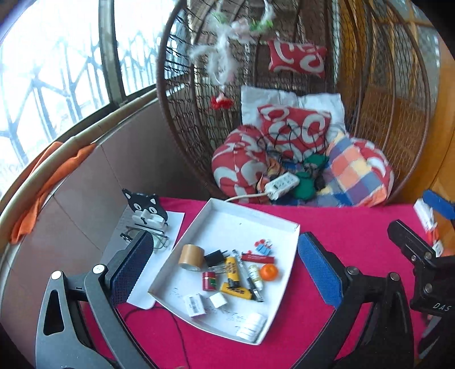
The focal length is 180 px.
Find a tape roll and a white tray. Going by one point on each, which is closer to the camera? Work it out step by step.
Tape roll: pixel (192, 257), depth ≈ 34.7 cm
White tray: pixel (223, 226), depth ≈ 46.0 cm
Comparison: 34.7 < 46.0
Closer to the camera: tape roll
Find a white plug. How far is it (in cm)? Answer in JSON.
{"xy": [281, 185], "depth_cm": 53.1}
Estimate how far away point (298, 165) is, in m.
0.747
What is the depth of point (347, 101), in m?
0.708
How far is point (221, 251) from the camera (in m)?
0.405
